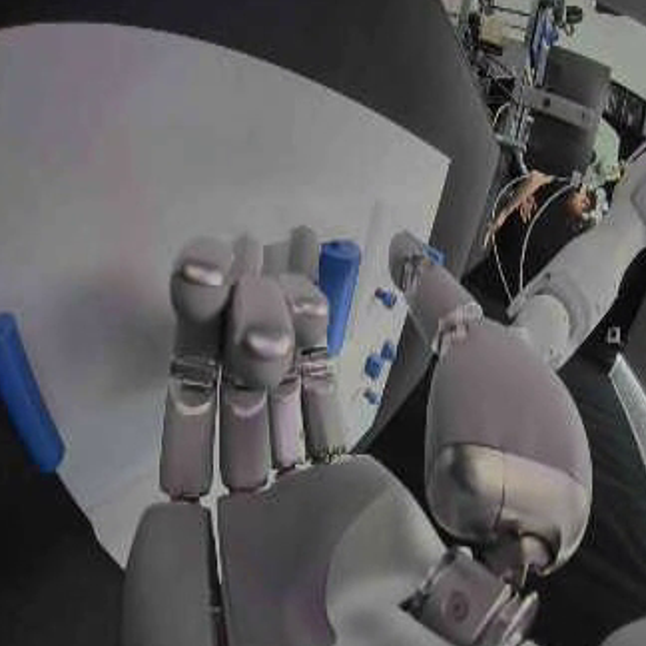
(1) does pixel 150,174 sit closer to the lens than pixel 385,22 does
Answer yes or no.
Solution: Yes.
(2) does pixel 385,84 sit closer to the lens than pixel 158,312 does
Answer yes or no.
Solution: No.
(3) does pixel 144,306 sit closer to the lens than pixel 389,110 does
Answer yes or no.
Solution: Yes.
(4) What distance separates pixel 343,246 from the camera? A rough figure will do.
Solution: Approximately 157 mm.
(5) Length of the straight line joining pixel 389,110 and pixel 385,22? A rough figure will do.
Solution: Approximately 53 mm.
